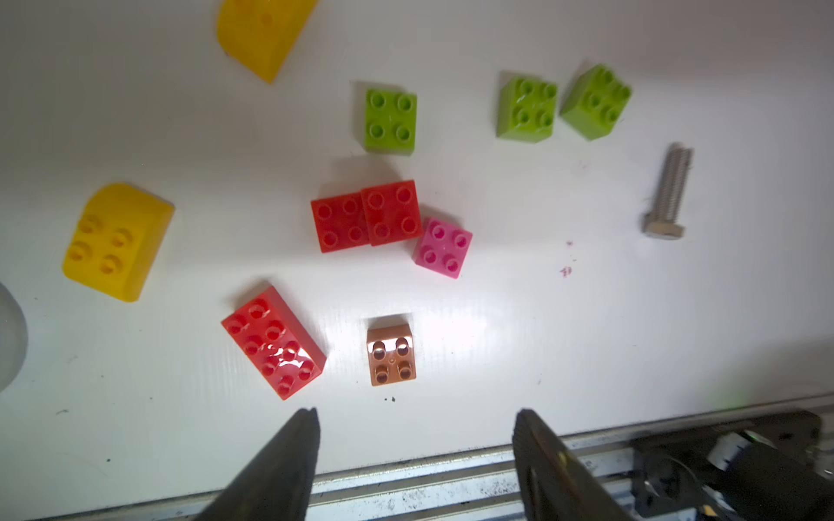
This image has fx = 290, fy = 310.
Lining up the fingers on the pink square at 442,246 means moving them 17 millimetres right and 10 millimetres up.
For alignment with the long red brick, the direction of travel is left.
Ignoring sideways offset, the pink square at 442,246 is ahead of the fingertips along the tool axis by 110 millimetres.
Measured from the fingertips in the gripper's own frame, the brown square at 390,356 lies 18 millimetres left, 57 millimetres down and 87 millimetres forward.
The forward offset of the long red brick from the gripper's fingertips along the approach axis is 78 millimetres.
